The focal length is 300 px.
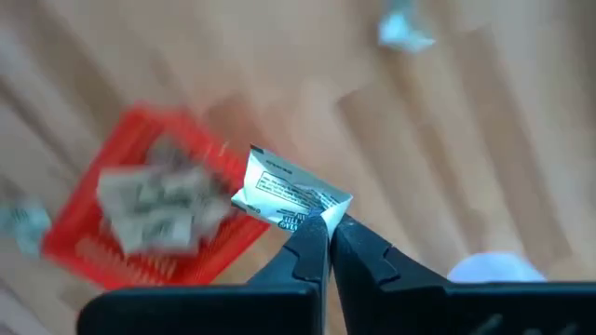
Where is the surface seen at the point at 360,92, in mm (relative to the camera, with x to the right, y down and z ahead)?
(42, -56, 225)

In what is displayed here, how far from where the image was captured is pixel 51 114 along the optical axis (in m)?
0.243

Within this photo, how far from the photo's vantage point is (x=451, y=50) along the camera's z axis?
0.210 m

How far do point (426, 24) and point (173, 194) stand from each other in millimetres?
221

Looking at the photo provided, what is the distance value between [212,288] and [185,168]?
21.0 centimetres

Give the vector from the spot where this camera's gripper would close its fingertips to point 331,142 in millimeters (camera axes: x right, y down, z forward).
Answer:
(12, -39, 133)

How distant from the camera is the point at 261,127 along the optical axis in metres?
0.240

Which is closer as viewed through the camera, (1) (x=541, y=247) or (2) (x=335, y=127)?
(2) (x=335, y=127)

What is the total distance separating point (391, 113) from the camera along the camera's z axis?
0.230 metres

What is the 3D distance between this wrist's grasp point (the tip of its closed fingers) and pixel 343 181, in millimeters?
148

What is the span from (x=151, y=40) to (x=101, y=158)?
9.1 centimetres

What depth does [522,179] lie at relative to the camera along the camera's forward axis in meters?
0.247

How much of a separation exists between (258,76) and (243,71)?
0.012 m

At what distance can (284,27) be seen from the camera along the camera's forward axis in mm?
209

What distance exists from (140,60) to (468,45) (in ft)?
0.773

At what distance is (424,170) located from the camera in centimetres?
24.8

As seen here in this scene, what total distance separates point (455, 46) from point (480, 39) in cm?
1.7

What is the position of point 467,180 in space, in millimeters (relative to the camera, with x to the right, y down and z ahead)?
(135, 10, 250)

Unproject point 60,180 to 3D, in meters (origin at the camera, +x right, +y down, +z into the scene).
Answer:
(-0.216, 0.011, 0.267)

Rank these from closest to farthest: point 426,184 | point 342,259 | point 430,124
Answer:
point 342,259 < point 430,124 < point 426,184

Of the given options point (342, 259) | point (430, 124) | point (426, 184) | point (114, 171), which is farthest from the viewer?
point (426, 184)

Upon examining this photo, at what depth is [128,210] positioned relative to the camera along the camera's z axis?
23.9cm

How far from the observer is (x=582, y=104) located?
0.220 m

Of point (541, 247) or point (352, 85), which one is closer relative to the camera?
point (352, 85)

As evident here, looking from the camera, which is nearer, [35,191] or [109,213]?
[109,213]

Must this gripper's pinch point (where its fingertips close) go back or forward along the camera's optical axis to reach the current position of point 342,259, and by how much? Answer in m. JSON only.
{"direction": "back", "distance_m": 0.024}

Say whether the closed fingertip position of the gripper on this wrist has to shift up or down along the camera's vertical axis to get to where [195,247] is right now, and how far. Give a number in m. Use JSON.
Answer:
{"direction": "down", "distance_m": 0.053}
